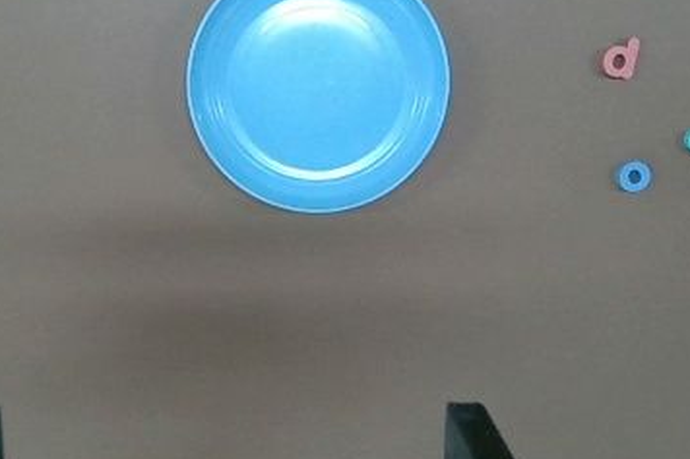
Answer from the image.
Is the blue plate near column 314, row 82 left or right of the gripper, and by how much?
Best guess: 4.2 centimetres right.

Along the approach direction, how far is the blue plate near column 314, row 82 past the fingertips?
Estimated 42.7 centimetres.

